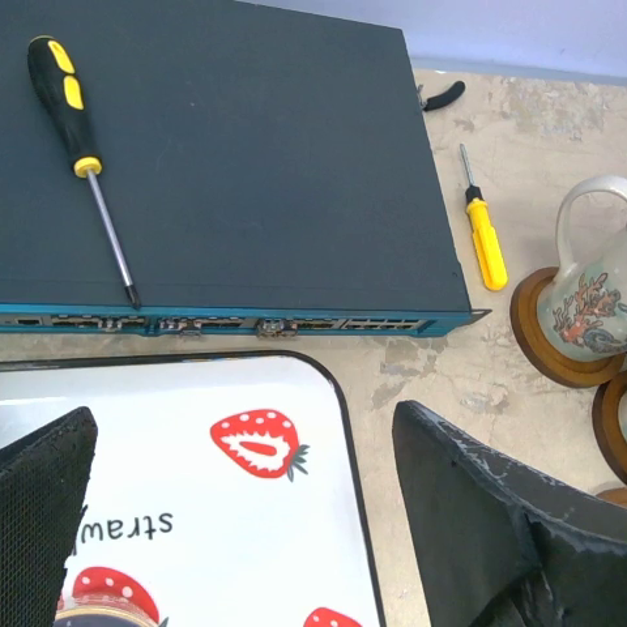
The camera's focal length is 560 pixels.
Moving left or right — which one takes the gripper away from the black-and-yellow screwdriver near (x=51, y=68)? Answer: Right.
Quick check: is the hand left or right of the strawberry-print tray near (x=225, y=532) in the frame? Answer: Right.
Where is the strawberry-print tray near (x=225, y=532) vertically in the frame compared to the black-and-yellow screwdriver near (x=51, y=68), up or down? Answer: Down.
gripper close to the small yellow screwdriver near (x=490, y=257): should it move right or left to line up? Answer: Right.
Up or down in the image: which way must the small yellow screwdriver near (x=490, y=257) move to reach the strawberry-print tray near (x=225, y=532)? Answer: Down.
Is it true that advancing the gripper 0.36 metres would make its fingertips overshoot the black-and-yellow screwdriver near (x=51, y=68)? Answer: Yes.
